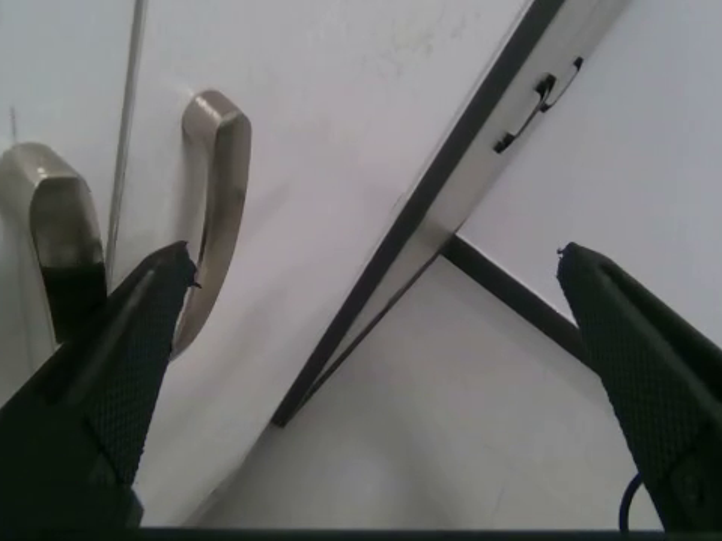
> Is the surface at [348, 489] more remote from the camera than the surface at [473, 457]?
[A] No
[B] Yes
A
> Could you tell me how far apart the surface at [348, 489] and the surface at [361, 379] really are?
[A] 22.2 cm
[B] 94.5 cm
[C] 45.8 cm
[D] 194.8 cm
A
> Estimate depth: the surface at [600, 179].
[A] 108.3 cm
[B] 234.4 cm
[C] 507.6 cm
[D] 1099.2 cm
A
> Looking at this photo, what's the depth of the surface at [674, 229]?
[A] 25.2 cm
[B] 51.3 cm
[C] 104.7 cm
C
